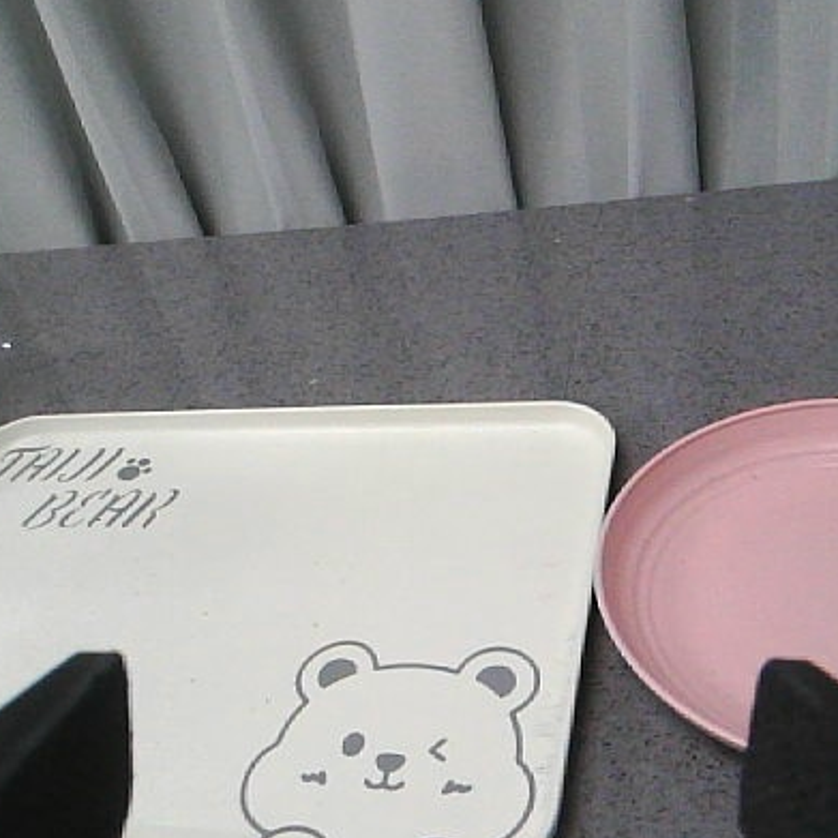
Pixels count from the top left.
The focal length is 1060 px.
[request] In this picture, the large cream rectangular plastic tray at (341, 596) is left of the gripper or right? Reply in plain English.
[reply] The large cream rectangular plastic tray at (341, 596) lies to the gripper's left.
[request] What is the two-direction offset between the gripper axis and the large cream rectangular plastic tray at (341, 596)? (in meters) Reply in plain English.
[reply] The alignment correction needed for the large cream rectangular plastic tray at (341, 596) in the end effector's frame is 0.044 m to the left and 0.159 m down.
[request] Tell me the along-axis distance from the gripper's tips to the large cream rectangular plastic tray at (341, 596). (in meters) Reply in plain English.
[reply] In the pointing direction, the distance still to close between the jaws and the large cream rectangular plastic tray at (341, 596) is 0.332 m.
